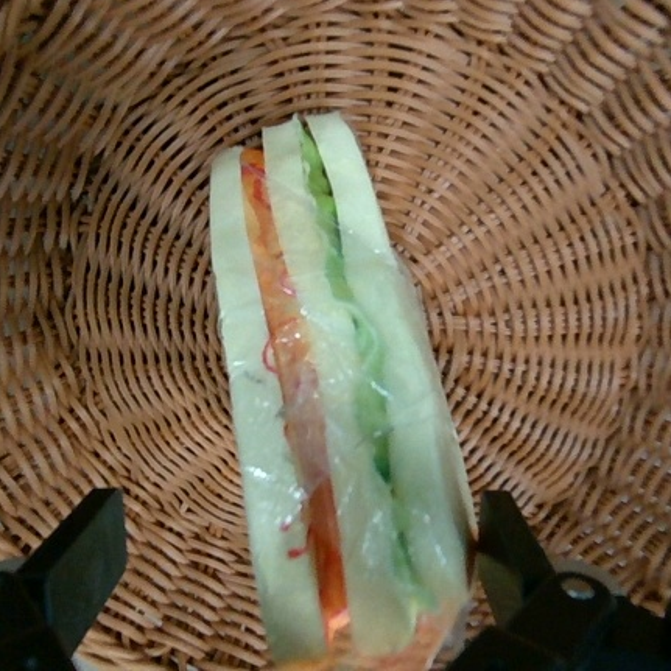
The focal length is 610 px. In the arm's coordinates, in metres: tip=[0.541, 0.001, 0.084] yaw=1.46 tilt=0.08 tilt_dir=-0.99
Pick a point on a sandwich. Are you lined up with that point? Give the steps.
Sandwich: at (324, 455)
Where the gripper would land: (306, 498)
Gap right in the picture ≈ 0.008 m
Gap up in the picture ≈ 0.023 m
Picture right, in the arm's axes = (cos(yaw), sin(yaw)) = (cos(1.46), sin(1.46)) = (0.111, 0.994)
Picture up, in the arm's axes = (-sin(yaw), cos(yaw)) = (-0.994, 0.111)
Move = gap right · picture right + gap up · picture up = 0.008 · (0.111, 0.994) + 0.023 · (-0.994, 0.111) = (-0.022, 0.011) m
New position = tip + move = (0.541, 0.001) + (-0.022, 0.011) = (0.519, 0.012) m
Distance to move = √((-0.022)² + 0.011²) = 0.025 m
Lined up (within 0.02 m)? 0.025 ≥ 0.02, so no
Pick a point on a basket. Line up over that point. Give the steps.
Basket: at (628, 235)
Where the gripper would land: (306, 498)
Gap right in the picture ≈ 0.107 m
Gap up in the picture ≈ 0.063 m
Picture right, in the arm's axes = (cos(yaw), sin(yaw)) = (cos(1.46), sin(1.46)) = (0.111, 0.994)
Picture up, in the arm's axes = (-sin(yaw), cos(yaw)) = (-0.994, 0.111)
Move = gap right · picture right + gap up · picture up = 0.107 · (0.111, 0.994) + 0.063 · (-0.994, 0.111) = (-0.051, 0.113) m
New position = tip + move = (0.541, 0.001) + (-0.051, 0.113) = (0.490, 0.114) m
Distance to move = √((-0.051)² + 0.113²) = 0.124 m
Already lined up (within 0.02 m)? 0.124 ≥ 0.02, so no
